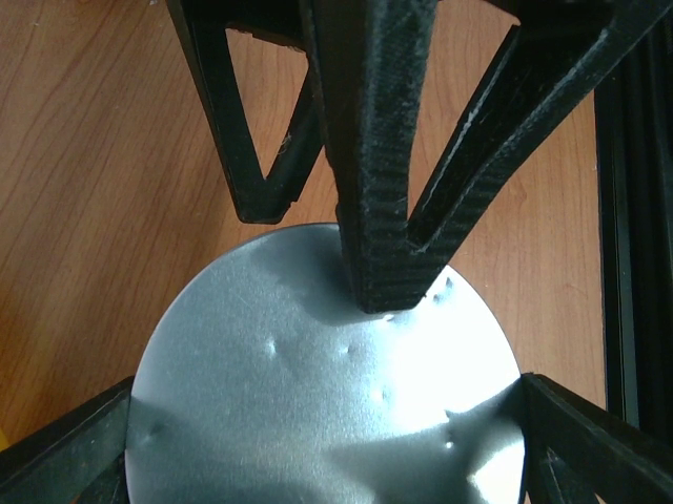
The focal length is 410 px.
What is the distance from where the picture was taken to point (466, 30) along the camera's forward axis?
265 mm

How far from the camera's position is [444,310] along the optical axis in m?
0.090

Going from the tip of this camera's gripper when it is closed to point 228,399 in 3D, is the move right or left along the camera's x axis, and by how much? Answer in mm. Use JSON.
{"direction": "left", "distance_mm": 21}

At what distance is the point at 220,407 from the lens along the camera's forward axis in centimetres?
8.1

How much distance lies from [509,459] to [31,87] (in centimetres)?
26.9

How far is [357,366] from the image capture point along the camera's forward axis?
0.085 metres

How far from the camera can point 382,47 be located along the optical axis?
0.052m

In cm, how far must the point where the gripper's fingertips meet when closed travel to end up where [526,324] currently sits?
15.3

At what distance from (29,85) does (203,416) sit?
0.740 ft

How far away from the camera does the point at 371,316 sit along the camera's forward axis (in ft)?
0.287

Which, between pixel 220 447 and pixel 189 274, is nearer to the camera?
pixel 220 447

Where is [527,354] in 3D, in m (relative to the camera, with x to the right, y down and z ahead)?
(0.099, 0.051, 0.207)

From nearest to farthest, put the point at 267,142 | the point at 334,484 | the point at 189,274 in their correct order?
1. the point at 334,484
2. the point at 189,274
3. the point at 267,142

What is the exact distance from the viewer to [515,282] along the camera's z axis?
0.218 m

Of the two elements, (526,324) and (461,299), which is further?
(526,324)

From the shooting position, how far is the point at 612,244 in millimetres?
244

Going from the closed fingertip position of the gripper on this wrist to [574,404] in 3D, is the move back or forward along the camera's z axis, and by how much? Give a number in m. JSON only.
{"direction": "back", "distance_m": 0.021}

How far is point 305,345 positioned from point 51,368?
15.3 centimetres

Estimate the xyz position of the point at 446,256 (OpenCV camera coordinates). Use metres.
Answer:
(0.023, 0.001, 0.084)

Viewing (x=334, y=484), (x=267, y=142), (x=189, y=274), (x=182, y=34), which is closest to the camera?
(x=334, y=484)

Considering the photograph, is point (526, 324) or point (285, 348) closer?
point (285, 348)

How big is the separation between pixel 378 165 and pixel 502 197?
7.50 inches

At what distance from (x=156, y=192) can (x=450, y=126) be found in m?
0.168

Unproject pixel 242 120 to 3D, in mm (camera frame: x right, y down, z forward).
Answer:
(-27, -40, 123)

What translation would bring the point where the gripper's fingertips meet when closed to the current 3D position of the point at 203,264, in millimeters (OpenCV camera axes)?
(-63, -30, 104)

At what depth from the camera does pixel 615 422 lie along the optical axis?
6.8 centimetres
